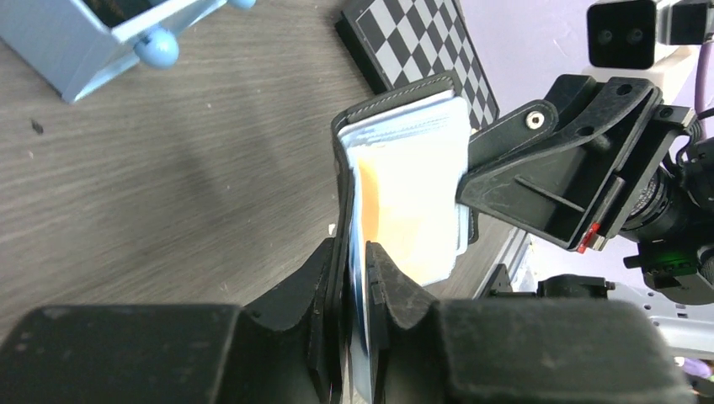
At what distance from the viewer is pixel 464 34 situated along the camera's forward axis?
579 millimetres

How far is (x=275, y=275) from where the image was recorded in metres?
0.25

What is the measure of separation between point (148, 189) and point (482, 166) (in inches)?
7.05

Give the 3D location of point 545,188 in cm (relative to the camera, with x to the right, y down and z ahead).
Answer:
(10.6, -0.8, 20.3)

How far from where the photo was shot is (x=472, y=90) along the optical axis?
1.869ft

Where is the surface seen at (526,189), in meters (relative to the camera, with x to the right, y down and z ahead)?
(0.094, -0.007, 0.200)

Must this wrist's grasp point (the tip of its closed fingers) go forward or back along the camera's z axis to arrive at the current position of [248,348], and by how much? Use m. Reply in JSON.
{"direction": "back", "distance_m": 0.108}

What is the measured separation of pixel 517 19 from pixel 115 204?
68.9cm

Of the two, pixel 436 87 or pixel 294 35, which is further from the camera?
pixel 294 35

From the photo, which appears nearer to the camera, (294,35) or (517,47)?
(294,35)

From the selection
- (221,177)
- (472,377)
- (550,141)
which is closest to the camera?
(472,377)

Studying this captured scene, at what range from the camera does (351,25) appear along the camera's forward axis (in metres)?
0.33

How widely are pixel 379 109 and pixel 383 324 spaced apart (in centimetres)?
10.2

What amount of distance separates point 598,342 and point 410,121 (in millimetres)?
129

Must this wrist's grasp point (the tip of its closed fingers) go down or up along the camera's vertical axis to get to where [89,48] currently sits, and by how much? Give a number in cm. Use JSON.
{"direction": "up", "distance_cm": 7.5}

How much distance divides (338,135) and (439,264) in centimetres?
9.2

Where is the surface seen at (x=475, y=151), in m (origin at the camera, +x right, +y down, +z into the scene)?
(0.064, -0.028, 0.197)

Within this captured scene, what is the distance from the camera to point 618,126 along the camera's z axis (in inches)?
7.80

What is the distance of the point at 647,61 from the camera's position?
0.21m

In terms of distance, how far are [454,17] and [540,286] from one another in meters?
0.41

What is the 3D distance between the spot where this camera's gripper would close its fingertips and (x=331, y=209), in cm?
15.6

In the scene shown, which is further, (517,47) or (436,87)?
(517,47)

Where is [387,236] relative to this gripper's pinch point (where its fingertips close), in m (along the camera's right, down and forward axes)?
(0.018, -0.002, 0.023)

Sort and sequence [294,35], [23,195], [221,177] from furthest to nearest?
1. [294,35]
2. [221,177]
3. [23,195]

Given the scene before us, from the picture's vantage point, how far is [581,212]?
0.20m

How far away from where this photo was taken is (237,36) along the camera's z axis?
0.835 feet

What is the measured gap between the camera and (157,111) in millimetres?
203
